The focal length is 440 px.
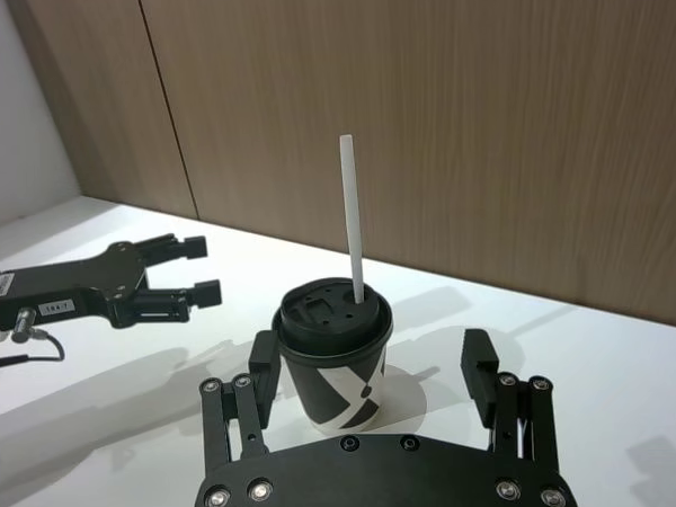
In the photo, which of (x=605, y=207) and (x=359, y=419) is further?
(x=605, y=207)

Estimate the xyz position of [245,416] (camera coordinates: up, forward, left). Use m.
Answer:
(-0.051, 0.140, 0.029)

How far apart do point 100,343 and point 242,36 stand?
0.39 meters

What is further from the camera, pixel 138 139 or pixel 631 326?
pixel 138 139

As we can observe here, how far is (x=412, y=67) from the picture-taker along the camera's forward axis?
429mm

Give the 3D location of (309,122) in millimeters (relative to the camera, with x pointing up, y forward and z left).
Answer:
(158, 531, 34)

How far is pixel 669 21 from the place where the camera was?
30.9cm

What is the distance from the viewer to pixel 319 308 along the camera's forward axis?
325mm

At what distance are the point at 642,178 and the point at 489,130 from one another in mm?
135

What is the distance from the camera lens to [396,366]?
16.13 inches

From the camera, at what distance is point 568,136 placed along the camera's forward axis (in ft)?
1.25

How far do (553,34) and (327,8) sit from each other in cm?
22.1

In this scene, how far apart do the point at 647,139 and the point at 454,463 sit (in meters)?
0.36

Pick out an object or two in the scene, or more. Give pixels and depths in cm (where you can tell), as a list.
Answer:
- straw [353,229]
- cup [331,348]: 29.7 cm

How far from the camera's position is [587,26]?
1.103ft

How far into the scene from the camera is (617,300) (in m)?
0.43

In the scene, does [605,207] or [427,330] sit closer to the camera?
[605,207]

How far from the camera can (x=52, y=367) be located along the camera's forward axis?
45.3cm
